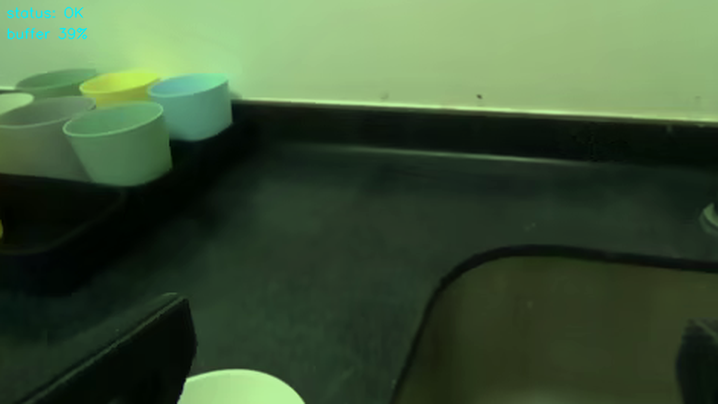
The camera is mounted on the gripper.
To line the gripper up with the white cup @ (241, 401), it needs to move 8 cm to the left.
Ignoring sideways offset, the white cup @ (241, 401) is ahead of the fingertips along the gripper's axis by 5 cm.
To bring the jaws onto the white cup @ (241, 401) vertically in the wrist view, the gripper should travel 10 cm down.
